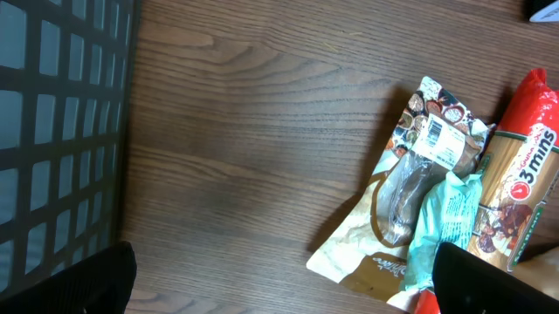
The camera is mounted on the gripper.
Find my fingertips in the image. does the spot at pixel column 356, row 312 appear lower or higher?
lower
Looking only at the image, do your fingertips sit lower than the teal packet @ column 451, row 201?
yes
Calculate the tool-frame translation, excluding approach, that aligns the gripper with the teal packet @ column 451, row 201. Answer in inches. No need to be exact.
right: 6 in, then down: 3 in
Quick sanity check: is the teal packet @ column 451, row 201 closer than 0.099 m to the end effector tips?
no
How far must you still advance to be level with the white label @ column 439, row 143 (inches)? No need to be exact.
roughly 7 in
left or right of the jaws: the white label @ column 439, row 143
right
